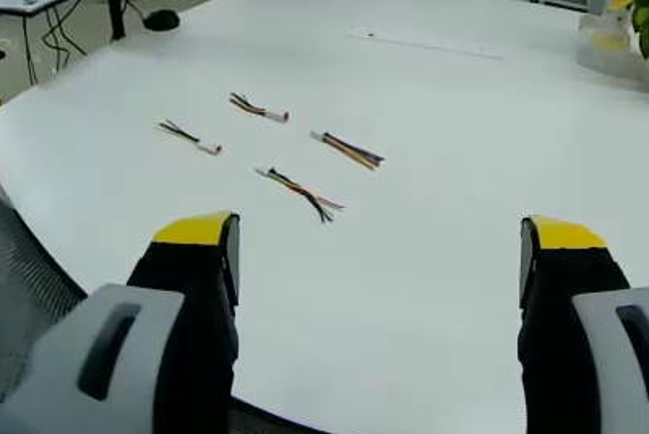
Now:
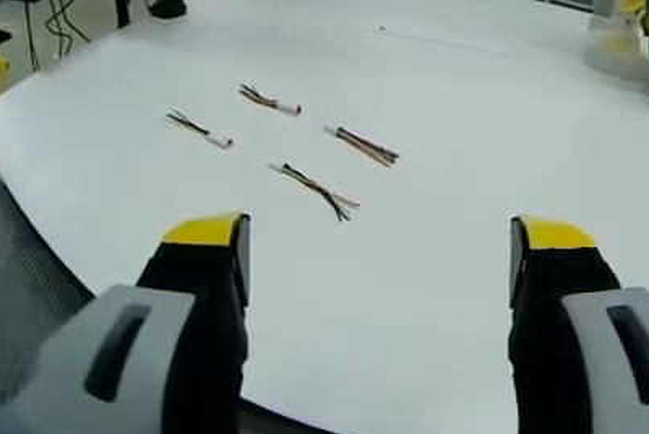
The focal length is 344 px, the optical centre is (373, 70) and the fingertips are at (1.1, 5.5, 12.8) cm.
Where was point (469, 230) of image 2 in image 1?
[456, 230]
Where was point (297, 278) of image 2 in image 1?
[283, 279]
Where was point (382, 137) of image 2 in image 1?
[366, 143]
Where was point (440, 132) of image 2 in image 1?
[427, 135]
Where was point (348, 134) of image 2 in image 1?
[334, 139]
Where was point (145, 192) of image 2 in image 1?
[137, 198]
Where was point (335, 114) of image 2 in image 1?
[322, 120]
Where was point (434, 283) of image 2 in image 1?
[419, 284]
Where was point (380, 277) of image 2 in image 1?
[364, 277]
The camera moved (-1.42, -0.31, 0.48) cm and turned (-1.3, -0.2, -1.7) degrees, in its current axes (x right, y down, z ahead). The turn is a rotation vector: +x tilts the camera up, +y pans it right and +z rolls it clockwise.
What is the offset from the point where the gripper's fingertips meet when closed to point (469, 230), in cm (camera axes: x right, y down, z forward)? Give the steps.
In image 1: (456, 230)
Lens distortion: too large to triangulate
Depth by eye ≈ 24.3 cm
Right of the camera ≈ 7.6 cm
Down from the camera ≈ 12.6 cm
From the fingertips = (right, down, depth) − fingertips = (7.6, 12.6, 24.3) − (1.1, 5.5, 12.8) = (6.5, 7.1, 11.5) cm
If I closed now, would that point be between the fingertips? no
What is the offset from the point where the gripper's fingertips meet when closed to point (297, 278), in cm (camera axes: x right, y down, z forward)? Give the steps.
In image 1: (283, 279)
Lens distortion: too large to triangulate
Depth by eye ≈ 19.5 cm
Right of the camera ≈ -5.0 cm
Down from the camera ≈ 13.9 cm
From the fingertips = (right, down, depth) − fingertips = (-5.0, 13.9, 19.5) − (1.1, 5.5, 12.8) = (-6.1, 8.4, 6.7) cm
If I closed now, would that point be between the fingertips? no
